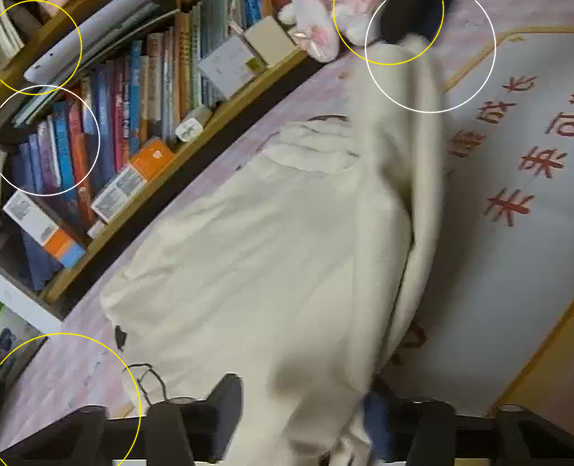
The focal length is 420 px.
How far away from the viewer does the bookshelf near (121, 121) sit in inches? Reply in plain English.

Roughly 23.9 inches.

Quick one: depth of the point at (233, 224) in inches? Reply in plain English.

Roughly 12.5 inches.

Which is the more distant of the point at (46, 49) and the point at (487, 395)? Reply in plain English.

The point at (46, 49) is further away.

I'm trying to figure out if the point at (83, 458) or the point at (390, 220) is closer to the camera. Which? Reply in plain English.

The point at (83, 458) is in front.

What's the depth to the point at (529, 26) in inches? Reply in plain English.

12.1 inches.

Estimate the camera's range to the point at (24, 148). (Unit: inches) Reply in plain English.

22.4 inches or so.

